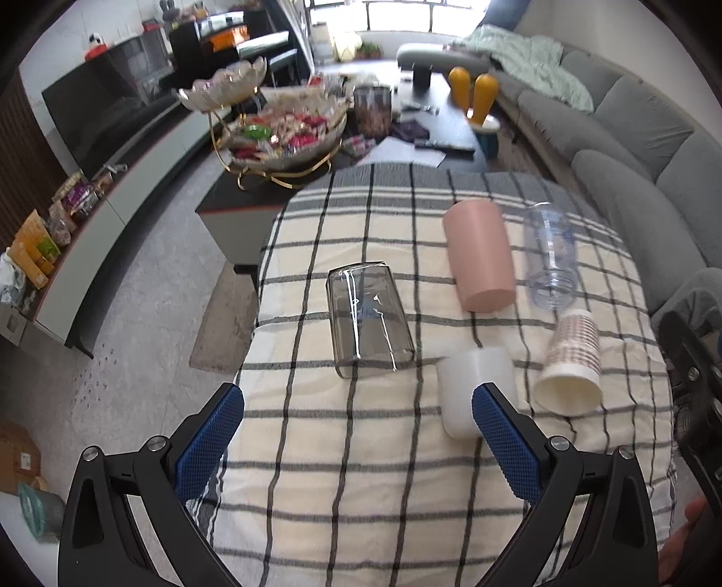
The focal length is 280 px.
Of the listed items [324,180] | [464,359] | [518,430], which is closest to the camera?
[518,430]

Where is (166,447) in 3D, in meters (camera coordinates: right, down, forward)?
(-0.057, 0.041, 0.060)

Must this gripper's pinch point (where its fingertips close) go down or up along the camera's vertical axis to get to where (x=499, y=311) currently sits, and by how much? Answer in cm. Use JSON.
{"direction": "up", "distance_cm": 2.9}

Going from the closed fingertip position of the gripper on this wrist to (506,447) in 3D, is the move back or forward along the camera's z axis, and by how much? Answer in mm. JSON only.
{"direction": "back", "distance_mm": 56}

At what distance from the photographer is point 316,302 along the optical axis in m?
0.30

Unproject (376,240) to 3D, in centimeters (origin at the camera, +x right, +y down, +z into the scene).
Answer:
(2.3, -8.2, 33.7)

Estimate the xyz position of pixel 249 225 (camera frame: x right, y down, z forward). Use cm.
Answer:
(-25.2, -18.7, 58.9)

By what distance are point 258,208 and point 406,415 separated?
50.3 centimetres

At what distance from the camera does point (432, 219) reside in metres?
0.35

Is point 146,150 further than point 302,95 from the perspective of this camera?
Yes

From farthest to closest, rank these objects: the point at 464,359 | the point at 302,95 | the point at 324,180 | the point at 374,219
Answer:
the point at 302,95 > the point at 324,180 > the point at 374,219 > the point at 464,359

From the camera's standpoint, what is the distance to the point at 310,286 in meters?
0.31

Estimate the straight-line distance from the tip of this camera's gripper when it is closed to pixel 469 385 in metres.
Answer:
0.11

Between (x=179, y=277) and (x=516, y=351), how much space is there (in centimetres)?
121.3

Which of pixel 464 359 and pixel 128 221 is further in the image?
pixel 128 221

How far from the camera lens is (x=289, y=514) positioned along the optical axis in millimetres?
193

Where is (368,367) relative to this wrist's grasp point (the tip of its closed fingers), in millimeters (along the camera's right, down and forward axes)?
(10, 23, 129)

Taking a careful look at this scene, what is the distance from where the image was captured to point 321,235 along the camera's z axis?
347 mm

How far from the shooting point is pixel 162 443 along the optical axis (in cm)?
6.1

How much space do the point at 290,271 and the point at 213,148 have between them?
2006mm

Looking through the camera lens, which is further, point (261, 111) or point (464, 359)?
point (261, 111)

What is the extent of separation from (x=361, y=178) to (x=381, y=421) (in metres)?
0.35

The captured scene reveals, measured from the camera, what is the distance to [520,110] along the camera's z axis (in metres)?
1.09

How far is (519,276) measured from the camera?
29.9 centimetres

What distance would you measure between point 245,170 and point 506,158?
1442mm

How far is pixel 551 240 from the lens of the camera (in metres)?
0.25

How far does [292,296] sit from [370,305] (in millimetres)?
88
